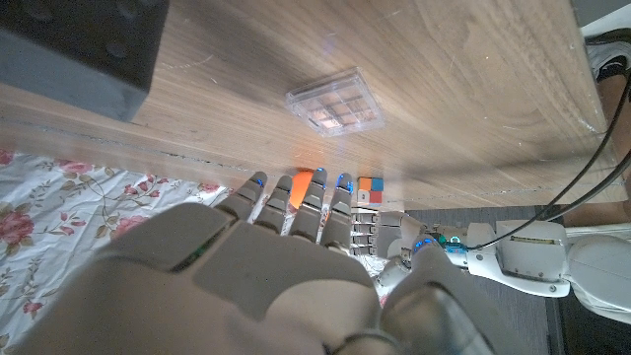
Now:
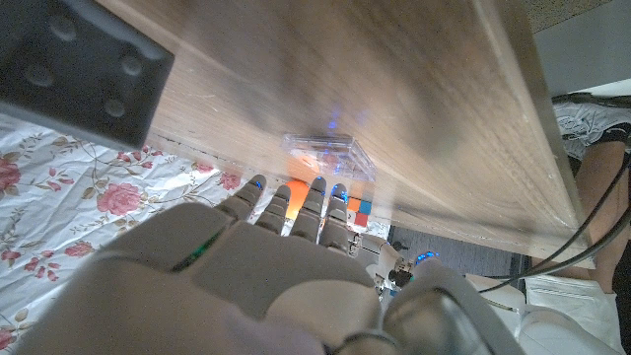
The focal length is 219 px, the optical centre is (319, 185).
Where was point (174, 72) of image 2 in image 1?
[168, 30]
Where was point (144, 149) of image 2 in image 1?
[149, 179]
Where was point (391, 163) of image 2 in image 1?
[400, 96]
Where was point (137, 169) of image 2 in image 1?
[145, 199]
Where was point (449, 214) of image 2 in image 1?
[465, 163]
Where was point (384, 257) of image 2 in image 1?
[406, 229]
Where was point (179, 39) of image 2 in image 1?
out of view
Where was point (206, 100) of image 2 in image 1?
[204, 67]
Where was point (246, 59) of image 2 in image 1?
out of view
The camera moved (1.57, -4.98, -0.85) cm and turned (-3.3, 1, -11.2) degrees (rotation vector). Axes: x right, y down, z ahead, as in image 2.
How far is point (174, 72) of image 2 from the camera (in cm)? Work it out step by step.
Same point in image 1: (168, 30)
Lens distortion: small, but non-square pixels can throw off triangulation
Estimated depth ~ 14.6 cm
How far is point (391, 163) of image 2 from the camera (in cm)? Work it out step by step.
Same point in image 1: (400, 96)
Lens distortion: small, but non-square pixels can throw off triangulation
Estimated depth ~ 19.9 cm
